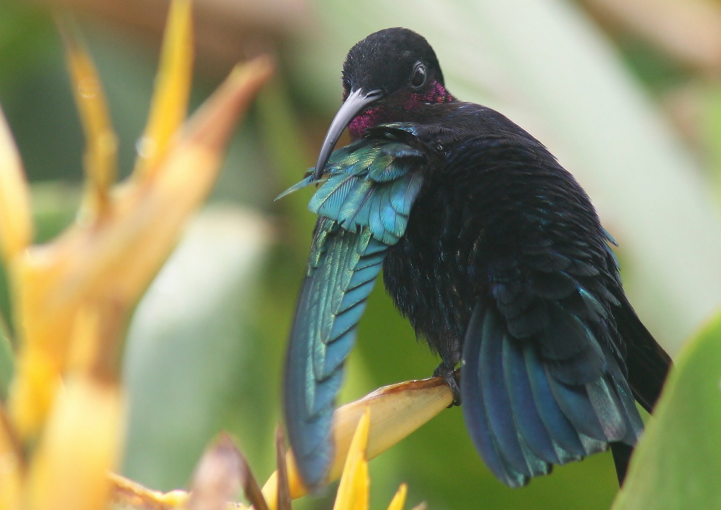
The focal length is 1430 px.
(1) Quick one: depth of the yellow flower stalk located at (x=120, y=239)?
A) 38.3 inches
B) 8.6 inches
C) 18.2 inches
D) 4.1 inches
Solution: B)
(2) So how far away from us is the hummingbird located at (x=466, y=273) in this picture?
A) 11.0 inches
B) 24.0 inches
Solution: A)
